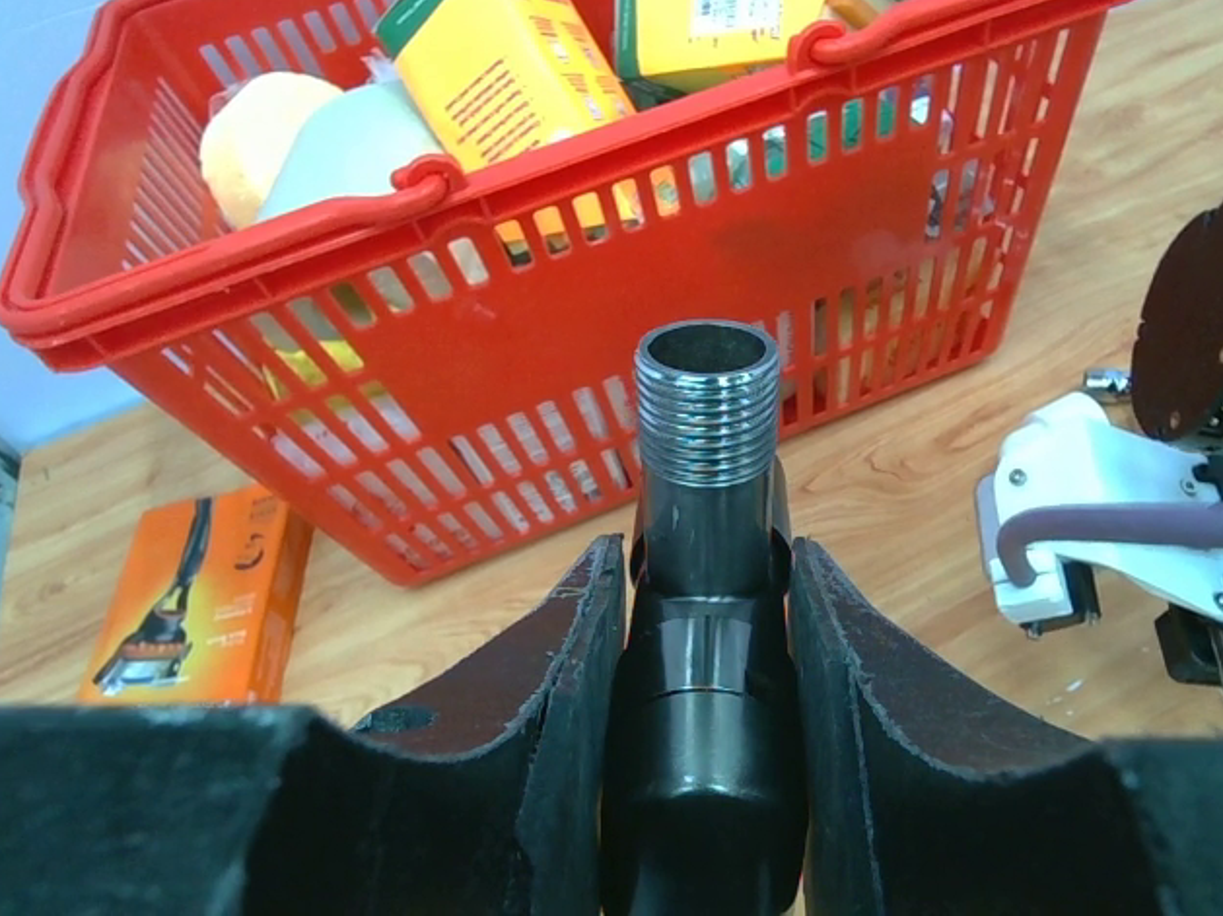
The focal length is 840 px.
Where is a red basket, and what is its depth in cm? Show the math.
Location: (446, 450)
Edge pixels: (0, 282), (1017, 282)
Size in pixels = 1017 − 0 = 1017 px
Physical size ≈ 44.1 cm
Depth = focal length × physical size / size in pixels = 840 × 44.1 / 1017 = 36.4 cm
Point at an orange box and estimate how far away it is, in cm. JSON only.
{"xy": [201, 619], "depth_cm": 45.5}
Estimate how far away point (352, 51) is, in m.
0.505
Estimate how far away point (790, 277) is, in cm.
38.7
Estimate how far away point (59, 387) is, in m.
0.621
